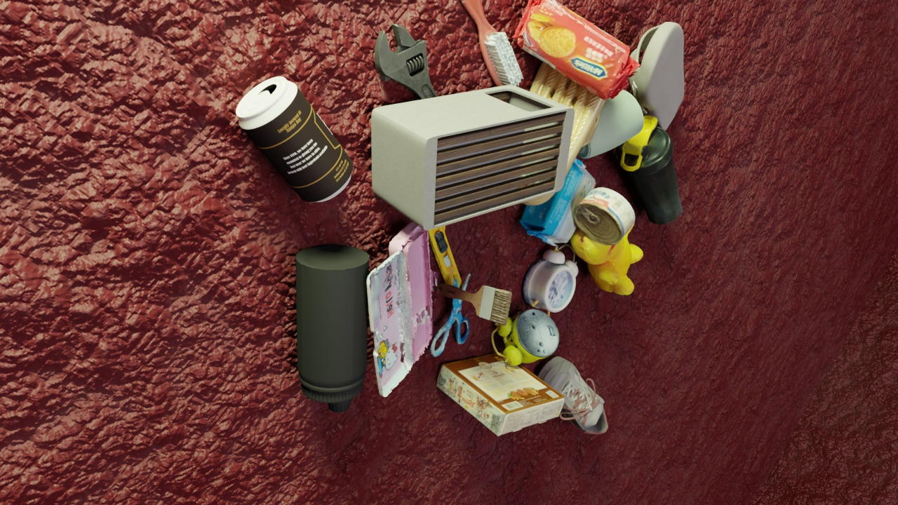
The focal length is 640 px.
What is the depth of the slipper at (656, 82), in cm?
109.0
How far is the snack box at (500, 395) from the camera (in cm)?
100.7
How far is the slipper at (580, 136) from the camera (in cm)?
95.3
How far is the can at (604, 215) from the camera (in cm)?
99.5
